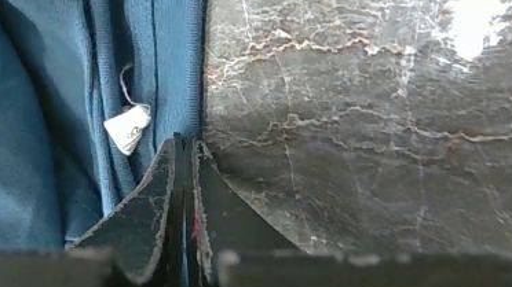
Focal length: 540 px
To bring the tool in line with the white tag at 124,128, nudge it left.
